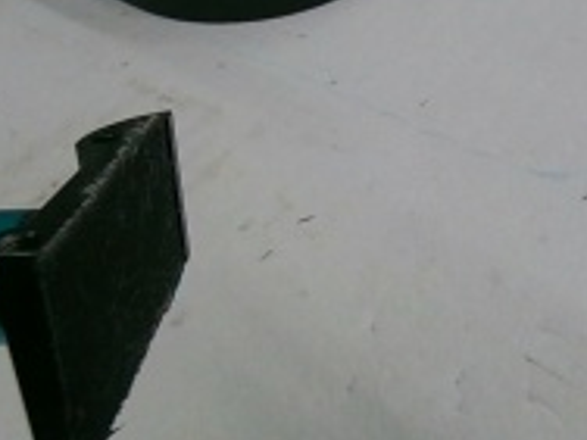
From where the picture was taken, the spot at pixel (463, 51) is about 271mm away.
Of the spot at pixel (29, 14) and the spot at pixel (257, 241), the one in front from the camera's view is the spot at pixel (257, 241).
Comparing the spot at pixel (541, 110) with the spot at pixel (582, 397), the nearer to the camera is the spot at pixel (582, 397).
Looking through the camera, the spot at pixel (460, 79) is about 258mm away.
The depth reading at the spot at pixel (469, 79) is 258mm.
